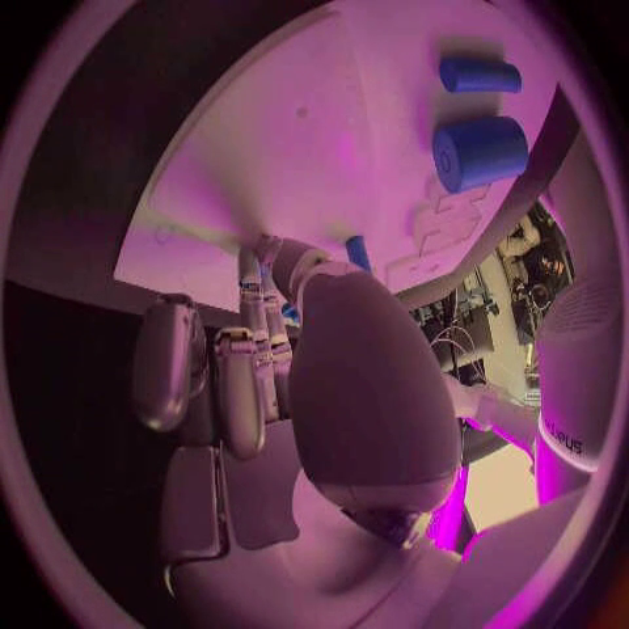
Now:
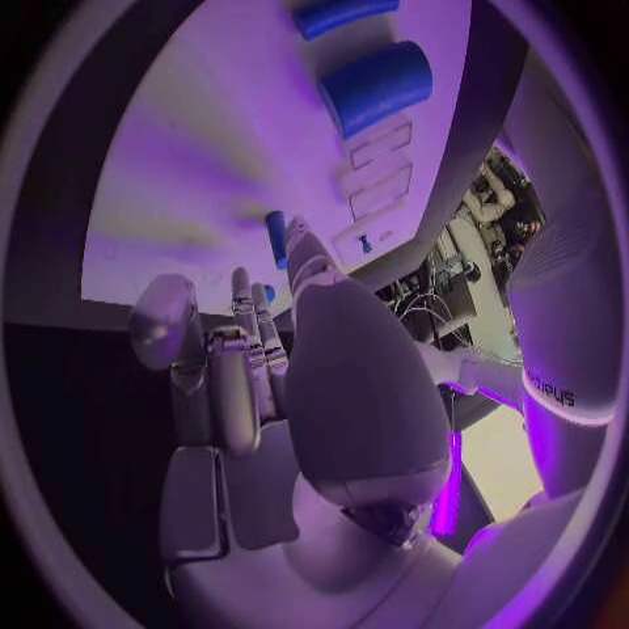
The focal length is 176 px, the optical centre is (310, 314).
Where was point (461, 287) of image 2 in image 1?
[482, 320]
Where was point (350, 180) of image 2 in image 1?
[427, 219]
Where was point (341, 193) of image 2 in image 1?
[412, 228]
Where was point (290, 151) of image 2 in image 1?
[388, 181]
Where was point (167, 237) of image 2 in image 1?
[236, 234]
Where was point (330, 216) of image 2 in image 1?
[396, 246]
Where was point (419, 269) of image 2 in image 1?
[447, 298]
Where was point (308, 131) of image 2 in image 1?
[410, 168]
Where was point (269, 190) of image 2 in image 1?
[356, 212]
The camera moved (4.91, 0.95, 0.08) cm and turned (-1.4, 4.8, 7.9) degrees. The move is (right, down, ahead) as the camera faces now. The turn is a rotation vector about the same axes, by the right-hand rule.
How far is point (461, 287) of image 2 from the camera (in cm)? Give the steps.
Same point in image 1: (482, 320)
Lens distortion: too large to triangulate
Depth ≈ 121.0 cm
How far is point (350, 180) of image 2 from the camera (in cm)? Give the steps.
Same point in image 1: (427, 219)
Lens distortion: too large to triangulate
Depth ≈ 13.1 cm
